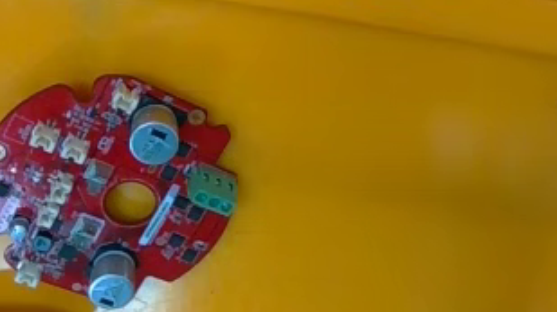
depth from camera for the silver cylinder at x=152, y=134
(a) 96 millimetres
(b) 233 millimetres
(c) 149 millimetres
b
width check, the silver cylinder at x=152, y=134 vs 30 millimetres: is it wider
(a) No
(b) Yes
a
